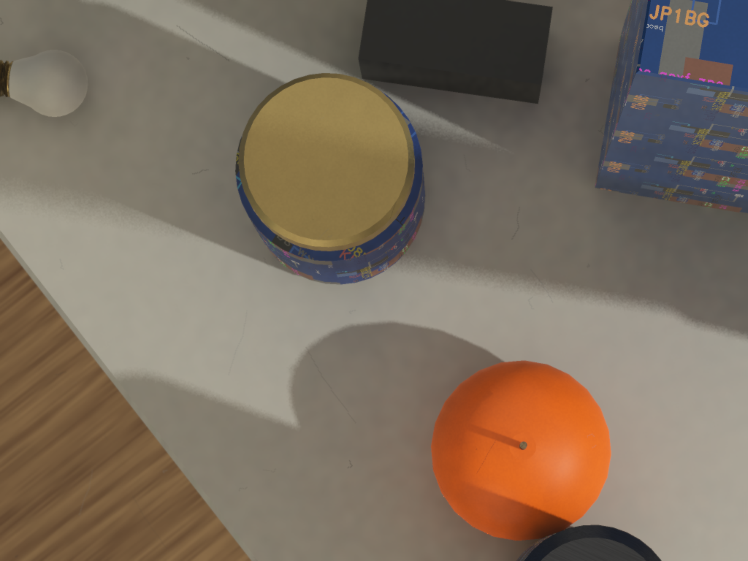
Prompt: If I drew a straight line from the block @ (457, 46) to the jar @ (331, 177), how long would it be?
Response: Approx. 92 mm

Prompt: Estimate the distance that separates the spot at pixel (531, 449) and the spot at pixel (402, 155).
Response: Approx. 113 mm

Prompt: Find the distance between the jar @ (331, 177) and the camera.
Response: Approx. 855 mm

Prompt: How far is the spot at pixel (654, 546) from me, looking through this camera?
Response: Approx. 933 mm

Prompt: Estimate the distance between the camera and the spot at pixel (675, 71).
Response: Approx. 729 mm

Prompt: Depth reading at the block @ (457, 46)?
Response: Approx. 918 mm

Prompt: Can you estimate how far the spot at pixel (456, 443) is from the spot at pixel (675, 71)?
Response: Approx. 206 mm

